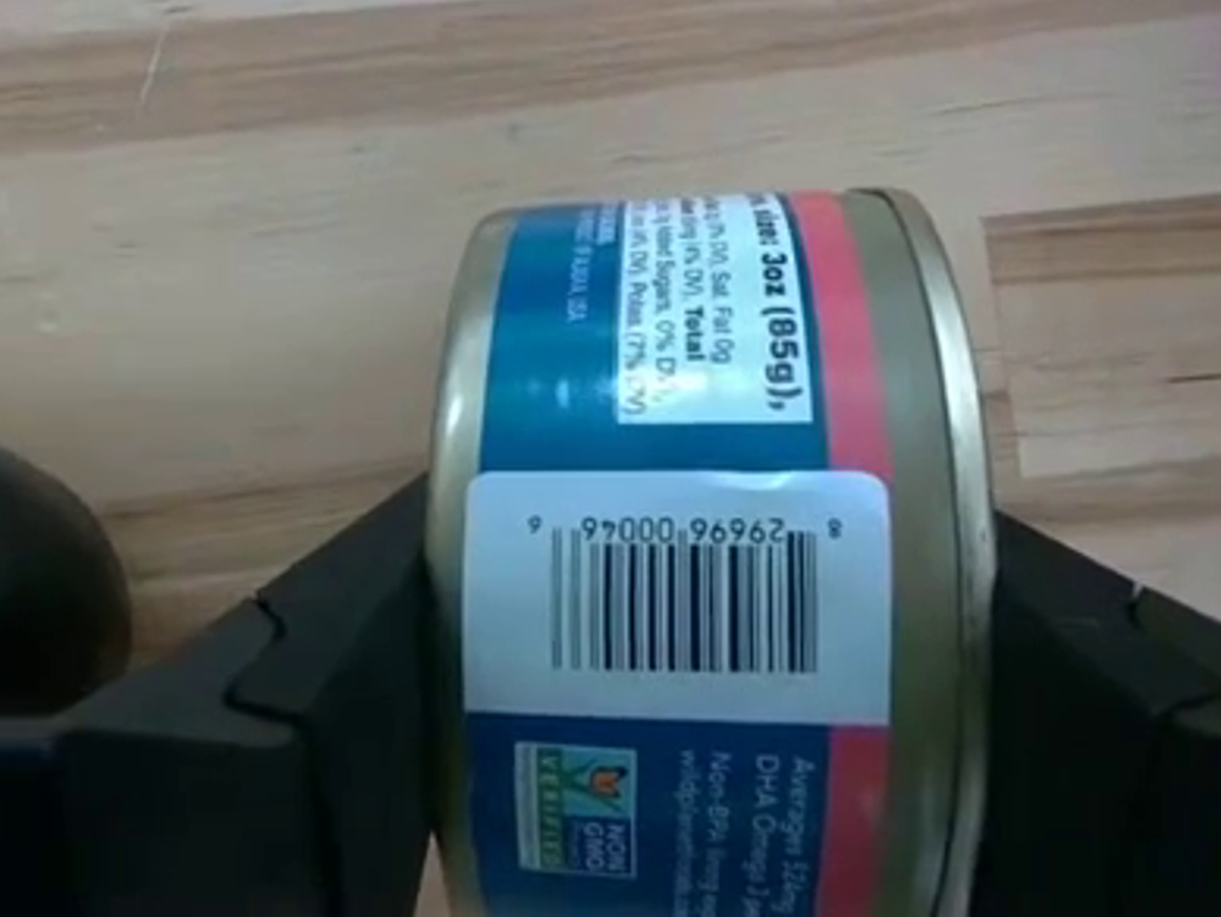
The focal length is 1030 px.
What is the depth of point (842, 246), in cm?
9.4
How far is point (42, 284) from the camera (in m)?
0.16
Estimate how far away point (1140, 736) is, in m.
0.06
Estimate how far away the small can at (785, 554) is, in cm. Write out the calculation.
True size ~ 4.5 cm
Opposite edges: (431, 554), (993, 554)
Size in the image = 993 - 431 = 562 px
Depth = focal length * true size / size in the image = 1030 * 4.5 / 562 = 8.2 cm
